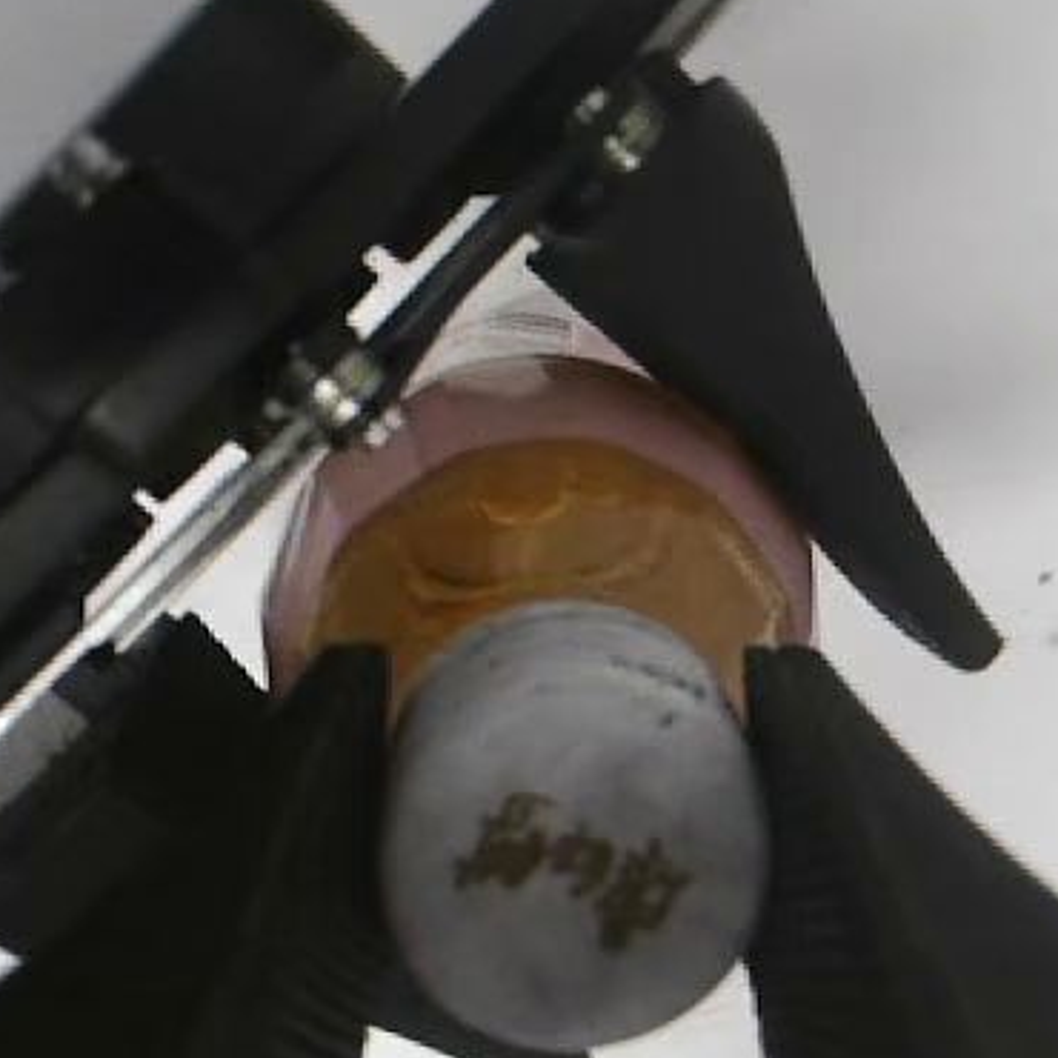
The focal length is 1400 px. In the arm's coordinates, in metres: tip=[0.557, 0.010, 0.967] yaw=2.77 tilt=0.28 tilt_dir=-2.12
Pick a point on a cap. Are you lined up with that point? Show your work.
Cap: pixel (573, 833)
Where the gripper would land: (573, 759)
Gap right in the picture: about -0.002 m
Gap up in the picture: about 0.005 m (measured parallel to the ground, though from here the point appears below the landing spot)
Picture right, in the arm's axes = (cos(yaw), sin(yaw)) = (cos(2.77), sin(2.77)) = (-0.932, 0.363)
Picture up, in the arm's axes = (-sin(yaw), cos(yaw)) = (-0.363, -0.932)
Move = gap right * picture right + gap up * picture up = -0.002 * (-0.932, 0.363) + 0.005 * (-0.363, -0.932) = (0.000, -0.005) m
New position = tip + move = (0.557, 0.010) + (0.000, -0.005) = (0.557, 0.005) m
Length of the move = sqrt(0.000^2 + (-0.005)^2) = 0.005 m
Lined up (within 0.02 m)? 0.005 < 0.02, so yes
